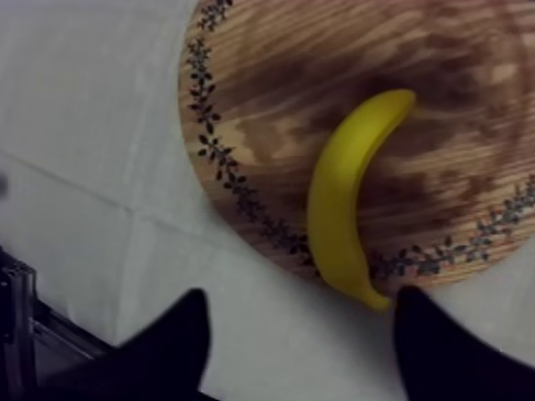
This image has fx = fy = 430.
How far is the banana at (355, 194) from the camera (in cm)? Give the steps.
Actual span ≈ 12.6 cm
Endpoints: (344, 293), (367, 100)
Span in pixels = √((367 - 344)² + (293 - 100)²) = 194 px
Depth = focal length × actual span / span in pixels = 430 × 12.6 / 194 = 27.9 cm
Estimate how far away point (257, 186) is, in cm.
30.7
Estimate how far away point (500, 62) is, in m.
0.27
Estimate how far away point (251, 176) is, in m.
0.31
